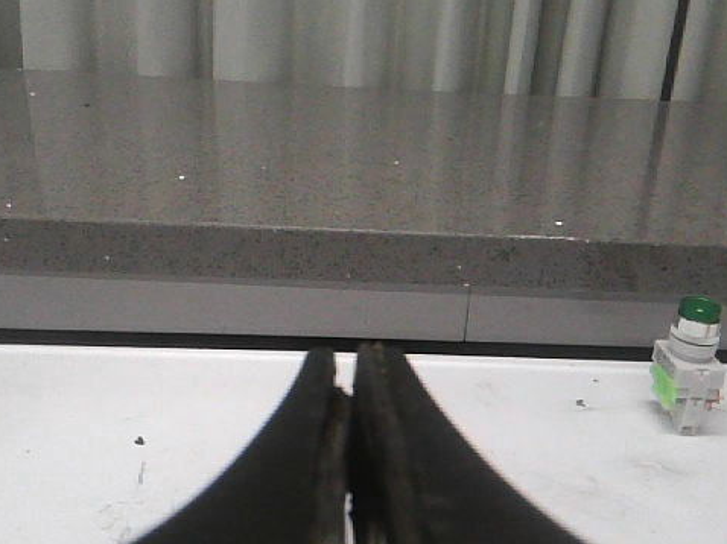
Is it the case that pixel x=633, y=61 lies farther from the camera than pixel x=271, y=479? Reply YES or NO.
YES.
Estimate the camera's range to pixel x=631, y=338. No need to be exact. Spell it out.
Fifty-six centimetres.
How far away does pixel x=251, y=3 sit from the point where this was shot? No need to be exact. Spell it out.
One hundred four centimetres.
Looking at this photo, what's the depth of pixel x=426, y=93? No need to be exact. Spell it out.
One hundred seven centimetres.
